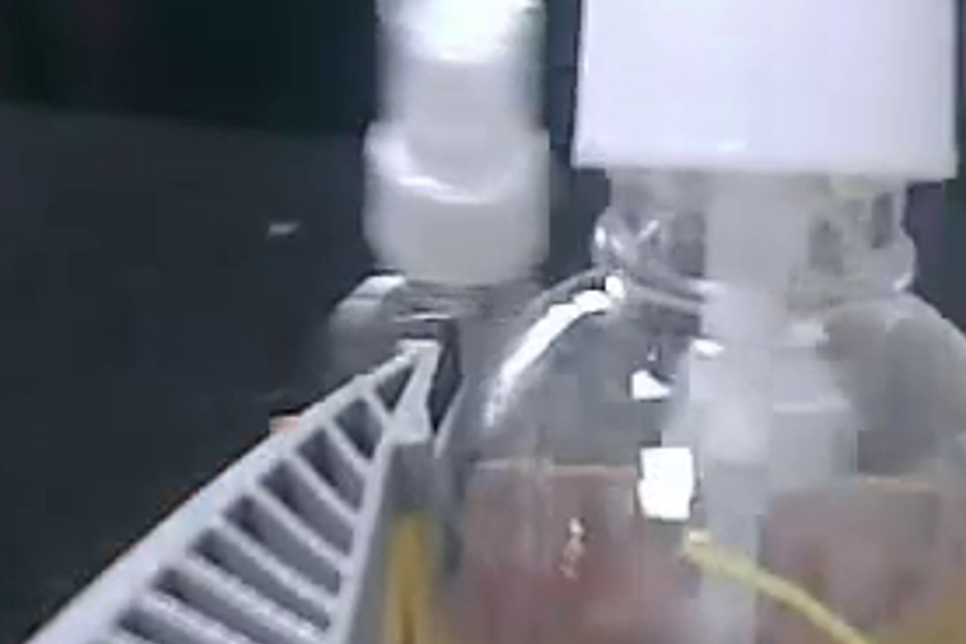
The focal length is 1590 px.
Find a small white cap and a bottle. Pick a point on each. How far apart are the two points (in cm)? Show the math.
Small white cap: at (456, 148), depth ≈ 22.7 cm
Bottle: at (729, 428), depth ≈ 10.3 cm
Gap across the image ≈ 3.9 cm
Depth gap = 22.7 - 10.3 = 12.4 cm
Total distance = sqrt(gap across the image^2 + depth gap^2) = sqrt(3.9^2 + 12.4^2) = 13.0 cm
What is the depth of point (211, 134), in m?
0.501
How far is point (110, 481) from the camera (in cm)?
35.2
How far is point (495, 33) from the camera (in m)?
0.223
